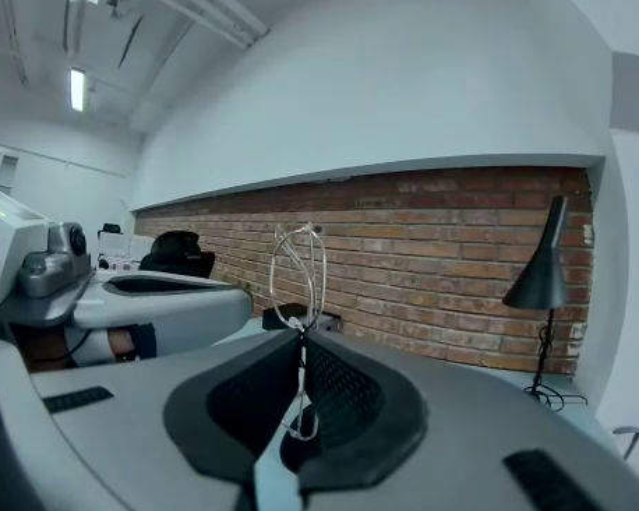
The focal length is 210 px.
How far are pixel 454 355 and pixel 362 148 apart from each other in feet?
2.678

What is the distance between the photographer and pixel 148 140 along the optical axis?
2.977 m

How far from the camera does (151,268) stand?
83.7cm

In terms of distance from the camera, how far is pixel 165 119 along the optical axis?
7.907 ft

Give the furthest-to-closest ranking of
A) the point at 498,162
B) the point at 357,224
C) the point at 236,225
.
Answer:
the point at 236,225
the point at 357,224
the point at 498,162

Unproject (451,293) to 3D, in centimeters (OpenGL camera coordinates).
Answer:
(45.5, -14.0, -67.3)

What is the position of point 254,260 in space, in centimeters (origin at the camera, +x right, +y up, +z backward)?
(-38.5, -3.3, -122.2)

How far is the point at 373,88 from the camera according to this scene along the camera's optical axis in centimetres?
68.8

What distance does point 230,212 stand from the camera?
4.529 ft

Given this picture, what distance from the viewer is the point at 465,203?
25.43 inches

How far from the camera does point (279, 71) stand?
0.998 m

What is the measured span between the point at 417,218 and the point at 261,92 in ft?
3.945

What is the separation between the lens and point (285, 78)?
38.00 inches

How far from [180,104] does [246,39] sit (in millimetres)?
1524

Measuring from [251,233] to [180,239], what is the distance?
1.362 feet

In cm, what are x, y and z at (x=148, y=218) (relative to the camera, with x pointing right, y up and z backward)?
(-272.7, 53.2, -274.2)

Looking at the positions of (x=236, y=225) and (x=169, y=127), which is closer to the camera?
(x=236, y=225)

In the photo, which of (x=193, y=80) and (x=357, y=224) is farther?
(x=193, y=80)

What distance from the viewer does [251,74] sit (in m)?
1.164

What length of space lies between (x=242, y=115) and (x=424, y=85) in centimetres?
113.8

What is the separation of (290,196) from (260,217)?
0.255 metres

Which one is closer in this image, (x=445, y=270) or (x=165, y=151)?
(x=445, y=270)

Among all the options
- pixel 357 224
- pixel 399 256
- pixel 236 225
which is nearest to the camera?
pixel 399 256
